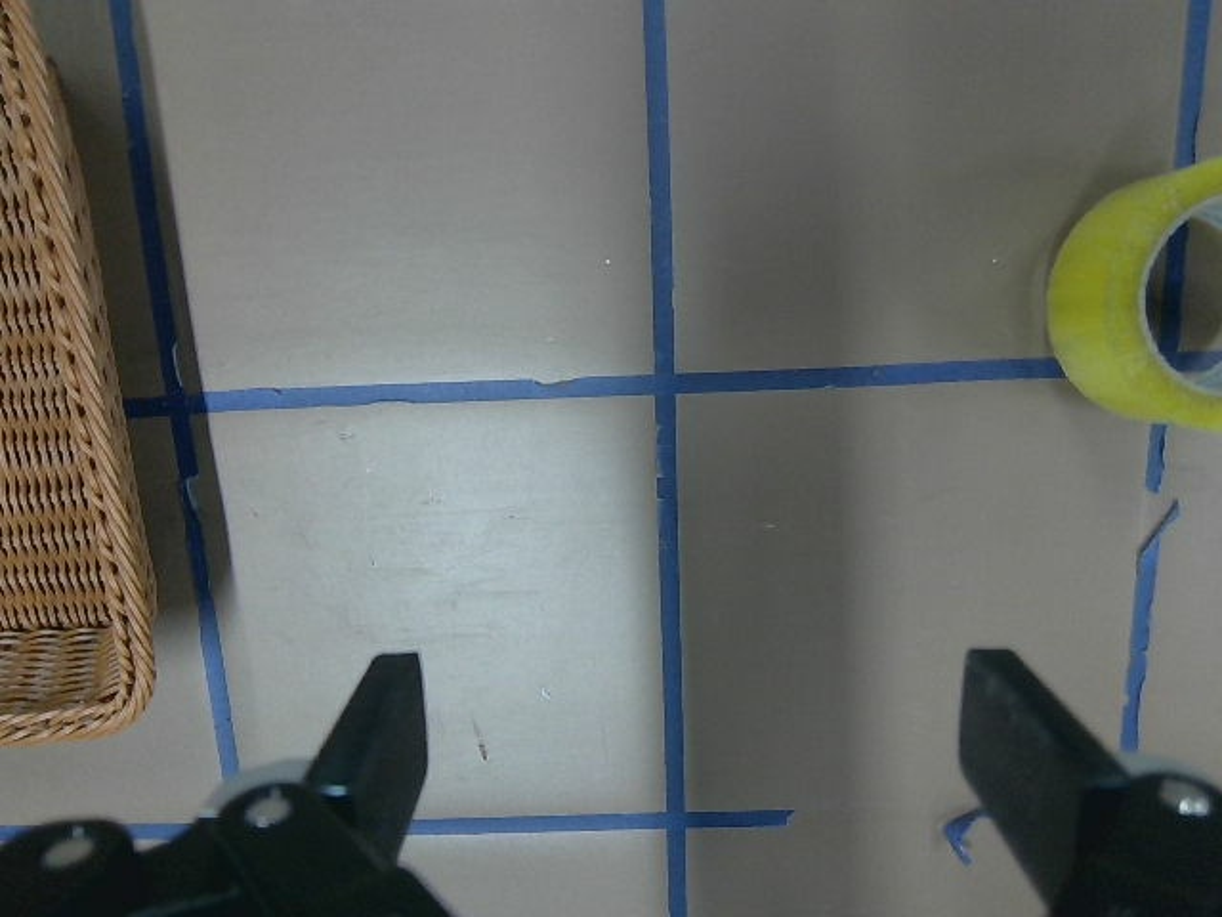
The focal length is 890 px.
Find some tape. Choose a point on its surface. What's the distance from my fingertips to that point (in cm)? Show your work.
Where the fingertips would meet: at (690, 672), depth ≈ 15.9 cm
Tape: at (1129, 316), depth ≈ 35.8 cm
Forward = object depth − fingertip depth = 35.8 − 15.9 = 19.9 cm
Right of the fingertips ≈ 19.0 cm
Down from the fingertips ≈ -9.5 cm
Straight-line distance = √(forward² + right² + down²) = √(19.9² + 19.0² + (-9.5)²) = 29.1 cm
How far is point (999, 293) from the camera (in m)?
0.42
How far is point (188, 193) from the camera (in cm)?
41.1
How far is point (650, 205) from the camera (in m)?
0.41
